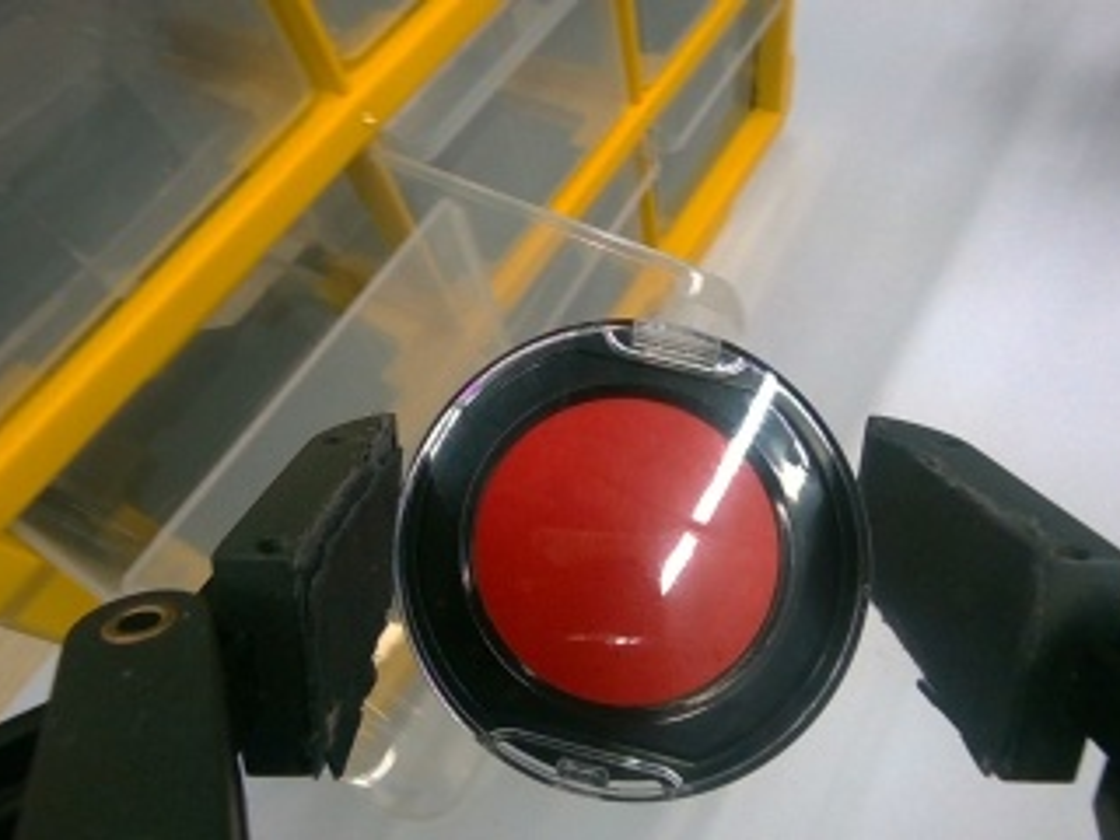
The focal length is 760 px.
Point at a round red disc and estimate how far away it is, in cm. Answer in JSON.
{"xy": [628, 533], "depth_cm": 8.4}
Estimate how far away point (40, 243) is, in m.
0.141
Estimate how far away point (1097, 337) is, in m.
0.352
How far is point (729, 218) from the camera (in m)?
0.424
